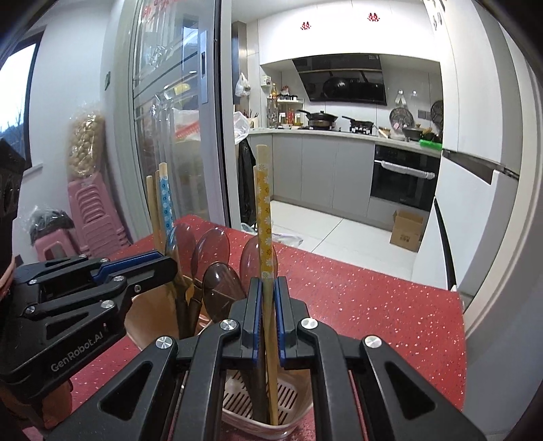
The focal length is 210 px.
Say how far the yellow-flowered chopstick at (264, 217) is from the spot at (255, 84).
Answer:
About 2.5 m
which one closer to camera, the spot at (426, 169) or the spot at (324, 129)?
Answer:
The spot at (426, 169)
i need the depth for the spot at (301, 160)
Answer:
About 1.9 m
